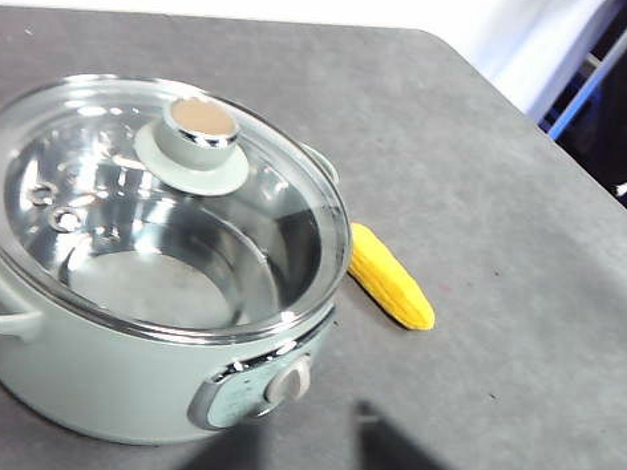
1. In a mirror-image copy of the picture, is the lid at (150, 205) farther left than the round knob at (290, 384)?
no
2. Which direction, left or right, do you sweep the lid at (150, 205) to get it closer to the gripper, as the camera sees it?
right
